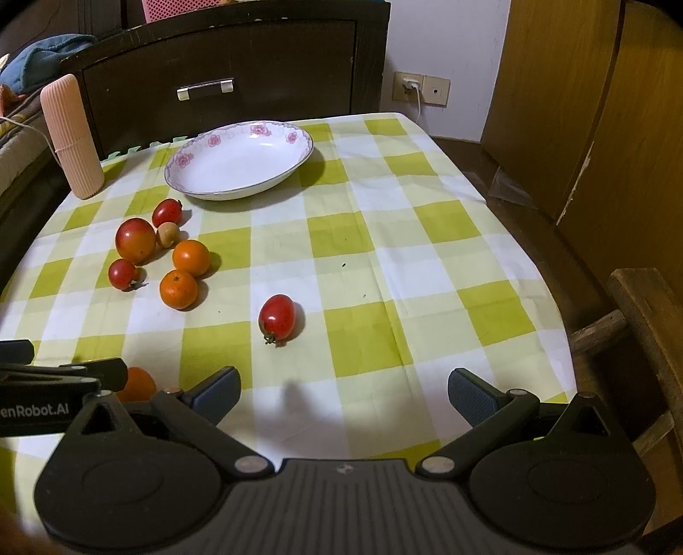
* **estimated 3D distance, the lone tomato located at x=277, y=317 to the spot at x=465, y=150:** 968 millimetres
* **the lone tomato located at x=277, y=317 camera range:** 214 millimetres
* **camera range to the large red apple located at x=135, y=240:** 245 millimetres
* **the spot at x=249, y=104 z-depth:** 419 millimetres
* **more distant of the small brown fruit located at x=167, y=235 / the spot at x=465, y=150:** the spot at x=465, y=150
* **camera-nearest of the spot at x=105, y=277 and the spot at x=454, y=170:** the spot at x=105, y=277
